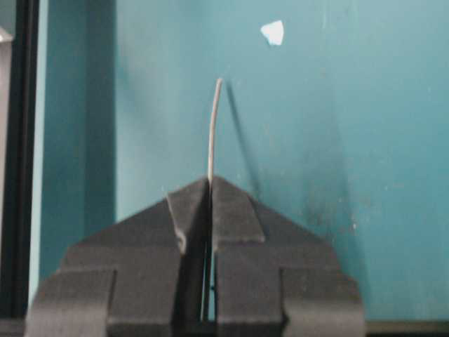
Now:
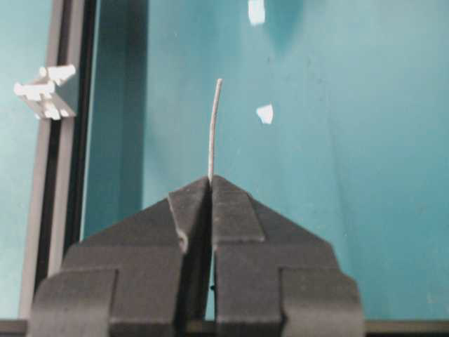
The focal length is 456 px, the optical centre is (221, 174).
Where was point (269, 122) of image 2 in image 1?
[278, 42]
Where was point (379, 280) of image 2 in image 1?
[434, 245]
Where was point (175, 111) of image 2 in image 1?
[154, 37]
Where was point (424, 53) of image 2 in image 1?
out of view
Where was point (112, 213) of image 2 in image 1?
[80, 174]
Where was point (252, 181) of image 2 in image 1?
[260, 123]
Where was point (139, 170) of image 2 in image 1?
[111, 116]
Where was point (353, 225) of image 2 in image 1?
[397, 174]
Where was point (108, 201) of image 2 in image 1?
[73, 158]
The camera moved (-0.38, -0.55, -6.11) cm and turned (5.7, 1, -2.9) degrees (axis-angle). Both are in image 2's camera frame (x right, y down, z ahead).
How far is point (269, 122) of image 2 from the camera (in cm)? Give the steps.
In image 1: (278, 42)
Lens distortion: small
Without the rotation = (278, 42) rotated by (-5.7, -1, 2.9) degrees = (274, 93)
Shift in y = 93 - 122 = -29 px
Pixels from centre = 93 - 174 = -81 px
Depth = (focal length * move down - pixels from centre * move ahead) / shift = (456 * (-0.55) - (-81) * (-6.11)) / (-29) = (-250.8 - 494.91) / (-29) = -745.71 / (-29) = 25.7 cm
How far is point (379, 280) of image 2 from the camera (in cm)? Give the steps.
In image 1: (434, 245)
Lens distortion: small
Without the rotation = (434, 245) rotated by (-5.7, -1, 2.9) degrees = (424, 302)
Shift in x = 424 - 379 = 45 px
Pixels from centre = 424 - 221 = 203 px
Depth = (focal length * move right - pixels from centre * move ahead) / shift = (456 * (-0.38) - 203 * (-6.11)) / 45 = (-173.28 - (-1240.33)) / 45 = 1067.05 / 45 = 23.7 cm
